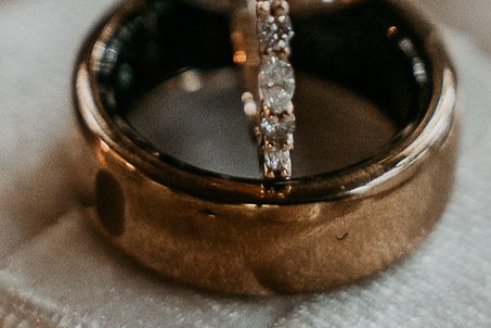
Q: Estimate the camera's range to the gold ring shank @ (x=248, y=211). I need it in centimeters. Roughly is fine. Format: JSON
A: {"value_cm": 17}
